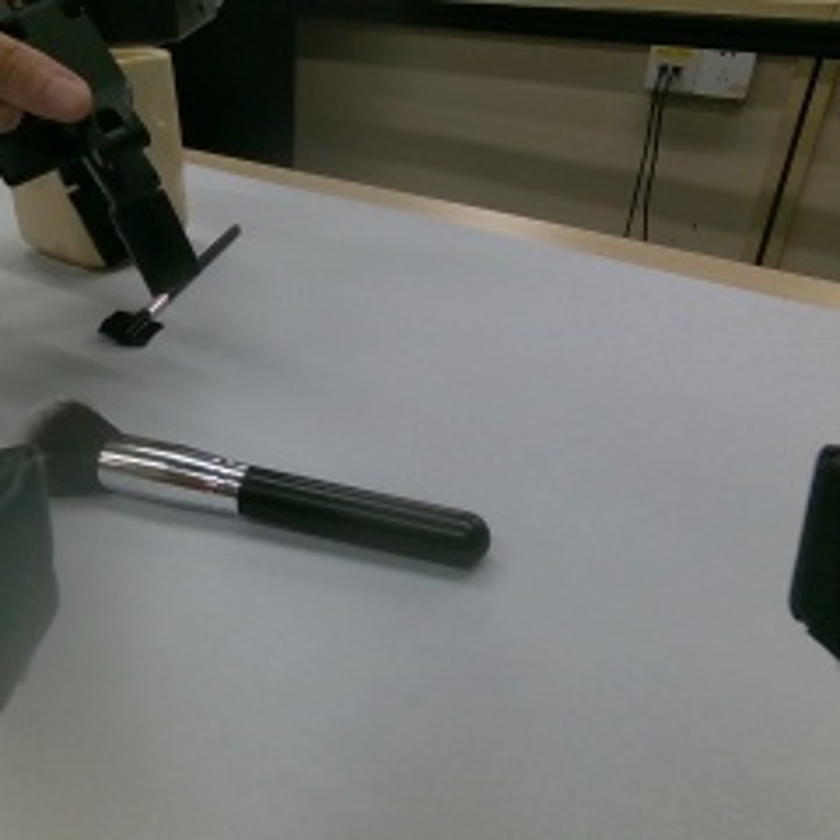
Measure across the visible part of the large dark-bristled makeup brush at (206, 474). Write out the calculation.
Real size ~ 15.1 cm
Edge pixels: (34, 443), (485, 525)
Apparent size = sqrt((485 - 34)**2 + (525 - 443)**2) = 458 px
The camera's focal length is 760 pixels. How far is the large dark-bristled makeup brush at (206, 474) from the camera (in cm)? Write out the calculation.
Distance from the camera = focal length * real size / apparent size = 760 * 15.1 / 458 = 25.1 cm
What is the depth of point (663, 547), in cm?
24.2
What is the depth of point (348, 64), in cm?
165.4
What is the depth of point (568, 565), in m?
0.235
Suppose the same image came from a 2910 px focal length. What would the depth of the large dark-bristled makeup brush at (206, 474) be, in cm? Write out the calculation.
Distance from the camera = focal length * real size / apparent size = 2910 * 15.1 / 458 = 95.9 cm
